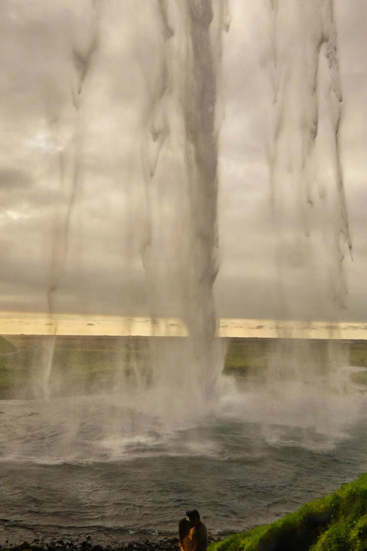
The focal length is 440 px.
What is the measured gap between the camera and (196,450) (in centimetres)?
3274

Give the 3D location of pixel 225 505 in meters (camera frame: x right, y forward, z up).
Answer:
(2.03, 22.11, -10.83)

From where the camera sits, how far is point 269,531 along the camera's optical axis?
1052 centimetres

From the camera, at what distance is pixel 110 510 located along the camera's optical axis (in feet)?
71.0

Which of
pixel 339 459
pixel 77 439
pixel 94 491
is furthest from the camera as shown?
pixel 77 439

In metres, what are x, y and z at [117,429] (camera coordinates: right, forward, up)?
(-5.83, 41.08, -13.51)

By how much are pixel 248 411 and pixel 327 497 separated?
39472 mm

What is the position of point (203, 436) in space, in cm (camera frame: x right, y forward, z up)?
(168, 3736, -1297)

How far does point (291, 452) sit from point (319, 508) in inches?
946

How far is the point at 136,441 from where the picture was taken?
118 ft

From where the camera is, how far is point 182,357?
53.9m

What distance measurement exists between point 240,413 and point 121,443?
15844 mm

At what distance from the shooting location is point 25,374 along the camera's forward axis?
261 feet

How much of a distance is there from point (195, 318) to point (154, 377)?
47.4 ft

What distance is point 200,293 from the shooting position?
160 ft

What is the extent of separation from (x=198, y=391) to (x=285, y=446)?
1985 centimetres

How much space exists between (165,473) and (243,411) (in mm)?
22347

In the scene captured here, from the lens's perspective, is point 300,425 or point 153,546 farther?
point 300,425

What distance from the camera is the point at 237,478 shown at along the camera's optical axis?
26468mm

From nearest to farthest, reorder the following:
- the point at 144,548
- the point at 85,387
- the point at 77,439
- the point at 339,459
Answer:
the point at 144,548 → the point at 339,459 → the point at 77,439 → the point at 85,387

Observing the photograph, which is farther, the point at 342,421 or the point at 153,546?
the point at 342,421

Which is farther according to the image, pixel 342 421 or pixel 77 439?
pixel 342 421

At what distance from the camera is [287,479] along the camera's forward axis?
26.3 metres
